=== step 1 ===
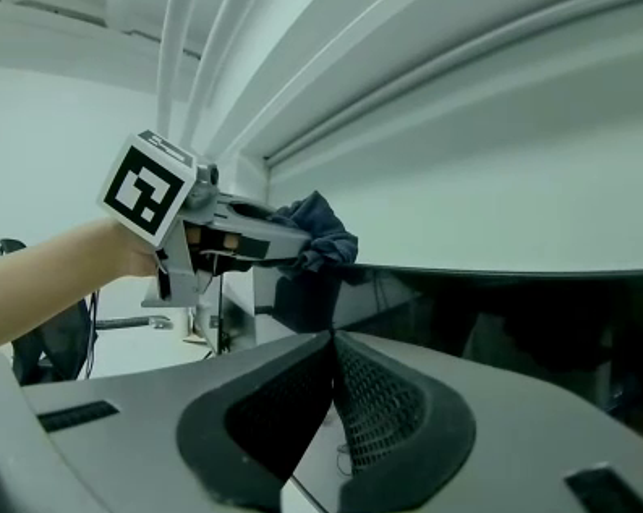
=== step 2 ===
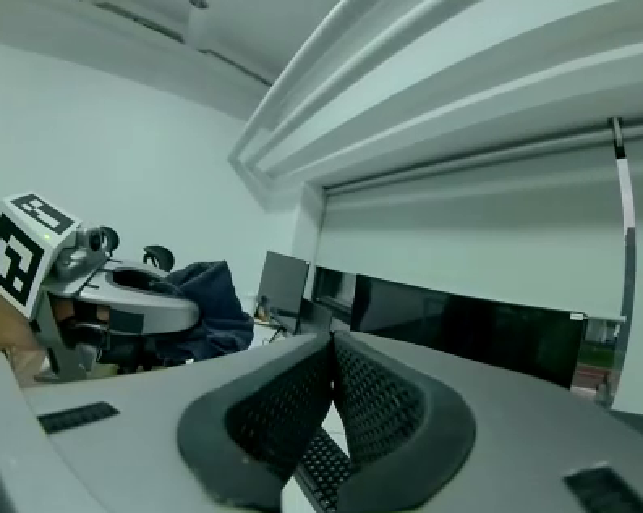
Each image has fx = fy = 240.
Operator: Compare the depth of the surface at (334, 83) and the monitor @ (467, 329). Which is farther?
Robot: The surface at (334, 83)
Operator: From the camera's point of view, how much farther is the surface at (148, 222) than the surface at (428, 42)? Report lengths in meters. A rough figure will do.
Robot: 1.16 meters
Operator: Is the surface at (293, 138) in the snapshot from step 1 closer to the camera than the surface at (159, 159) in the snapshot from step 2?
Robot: Yes
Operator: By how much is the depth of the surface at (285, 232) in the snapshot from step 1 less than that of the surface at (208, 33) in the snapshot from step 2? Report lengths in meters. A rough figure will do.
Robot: 1.54 meters
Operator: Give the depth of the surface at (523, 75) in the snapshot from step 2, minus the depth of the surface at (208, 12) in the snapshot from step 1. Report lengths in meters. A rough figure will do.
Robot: -0.86 meters
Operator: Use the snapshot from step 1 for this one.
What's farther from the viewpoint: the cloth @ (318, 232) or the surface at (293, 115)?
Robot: The surface at (293, 115)
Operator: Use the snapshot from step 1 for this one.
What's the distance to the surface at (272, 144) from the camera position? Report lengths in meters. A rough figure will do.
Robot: 1.27 meters
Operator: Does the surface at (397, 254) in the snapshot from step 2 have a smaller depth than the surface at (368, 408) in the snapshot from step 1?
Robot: No
